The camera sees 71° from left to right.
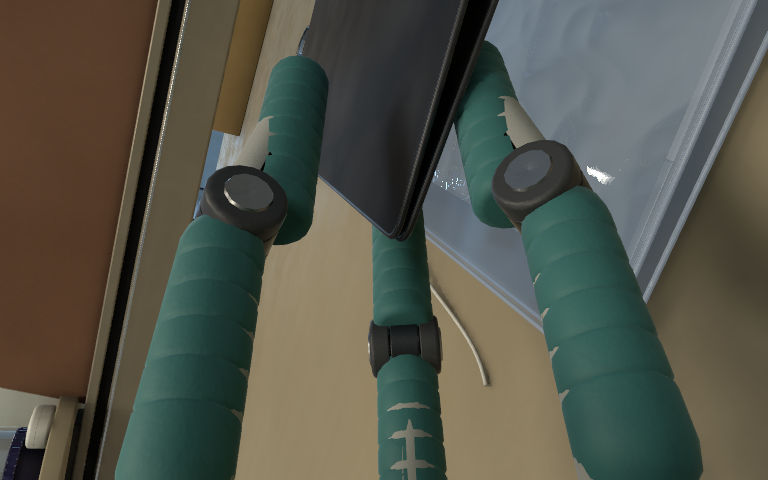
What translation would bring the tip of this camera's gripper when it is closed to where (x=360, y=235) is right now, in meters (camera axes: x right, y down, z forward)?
(-0.016, 0.020, 0.191)

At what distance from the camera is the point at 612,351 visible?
0.208 feet

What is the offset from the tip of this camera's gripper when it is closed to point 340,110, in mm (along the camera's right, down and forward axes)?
(-18, -25, 70)

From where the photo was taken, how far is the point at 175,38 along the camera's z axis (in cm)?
49.4

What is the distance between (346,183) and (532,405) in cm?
8.9

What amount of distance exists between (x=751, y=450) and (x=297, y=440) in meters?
0.296

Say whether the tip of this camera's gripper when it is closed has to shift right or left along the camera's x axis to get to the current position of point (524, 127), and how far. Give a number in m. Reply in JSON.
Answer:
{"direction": "right", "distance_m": 0.024}

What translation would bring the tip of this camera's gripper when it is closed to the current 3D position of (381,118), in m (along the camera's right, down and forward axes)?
(-0.002, -0.009, 0.012)

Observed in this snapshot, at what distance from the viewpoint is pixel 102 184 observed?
0.518m

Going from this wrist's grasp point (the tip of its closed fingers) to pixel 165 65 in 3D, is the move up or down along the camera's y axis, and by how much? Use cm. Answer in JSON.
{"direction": "up", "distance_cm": 14.0}

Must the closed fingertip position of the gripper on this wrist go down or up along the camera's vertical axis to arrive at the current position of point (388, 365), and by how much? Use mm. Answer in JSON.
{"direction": "down", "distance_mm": 51}

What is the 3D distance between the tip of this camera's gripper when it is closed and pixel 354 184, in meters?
0.027

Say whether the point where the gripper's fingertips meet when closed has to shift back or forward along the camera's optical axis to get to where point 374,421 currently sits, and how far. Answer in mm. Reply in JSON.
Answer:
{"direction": "forward", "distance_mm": 132}

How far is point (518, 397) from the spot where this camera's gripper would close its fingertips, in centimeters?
9.5

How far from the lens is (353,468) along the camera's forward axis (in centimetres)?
27.2

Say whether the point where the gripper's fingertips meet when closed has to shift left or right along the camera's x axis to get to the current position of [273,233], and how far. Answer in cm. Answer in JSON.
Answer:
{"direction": "left", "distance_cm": 2.0}

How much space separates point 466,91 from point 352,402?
21.6cm

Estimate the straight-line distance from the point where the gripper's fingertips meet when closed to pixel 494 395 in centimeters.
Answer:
10.0

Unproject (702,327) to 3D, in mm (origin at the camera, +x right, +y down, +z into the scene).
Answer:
(72, 20, 121)

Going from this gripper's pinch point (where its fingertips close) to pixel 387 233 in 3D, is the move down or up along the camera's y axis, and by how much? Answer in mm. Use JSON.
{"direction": "down", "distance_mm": 22}
